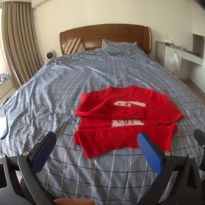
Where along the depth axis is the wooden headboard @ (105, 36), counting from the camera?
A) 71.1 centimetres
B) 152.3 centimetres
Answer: B) 152.3 centimetres
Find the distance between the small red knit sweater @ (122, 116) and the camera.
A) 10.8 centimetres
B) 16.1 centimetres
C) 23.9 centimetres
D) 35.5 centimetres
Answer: D) 35.5 centimetres
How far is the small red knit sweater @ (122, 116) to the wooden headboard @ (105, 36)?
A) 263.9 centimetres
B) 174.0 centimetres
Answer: B) 174.0 centimetres
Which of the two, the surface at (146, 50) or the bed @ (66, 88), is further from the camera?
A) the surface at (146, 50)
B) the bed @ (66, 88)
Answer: A) the surface at (146, 50)
